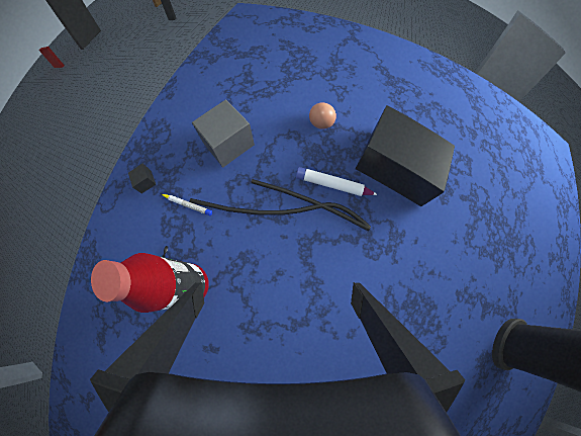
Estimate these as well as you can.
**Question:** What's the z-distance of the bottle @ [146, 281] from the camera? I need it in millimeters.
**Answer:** The estimated depth of the bottle @ [146, 281] from the camera is 170 mm.

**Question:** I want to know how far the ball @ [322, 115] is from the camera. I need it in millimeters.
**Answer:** From where the picture was taken, the ball @ [322, 115] is about 329 mm away.

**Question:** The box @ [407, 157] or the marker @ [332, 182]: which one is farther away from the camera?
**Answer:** Of the box @ [407, 157] and the marker @ [332, 182], the more distant from the viewpoint is the marker.

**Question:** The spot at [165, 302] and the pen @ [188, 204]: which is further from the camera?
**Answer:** For the spot at [165, 302] versus the pen @ [188, 204], the deeper object is the pen @ [188, 204].

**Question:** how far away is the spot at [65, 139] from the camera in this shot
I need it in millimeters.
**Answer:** The spot at [65, 139] lies at roughly 1423 mm from the camera.

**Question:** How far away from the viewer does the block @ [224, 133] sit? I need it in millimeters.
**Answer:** The range from the camera to the block @ [224, 133] is 297 mm.

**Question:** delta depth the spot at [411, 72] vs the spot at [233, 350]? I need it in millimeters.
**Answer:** The spot at [411, 72] is more remote from the camera than the spot at [233, 350] by 119 mm.

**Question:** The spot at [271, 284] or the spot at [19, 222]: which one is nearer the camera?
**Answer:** Of the spot at [271, 284] and the spot at [19, 222], nearest the camera position is the spot at [271, 284].

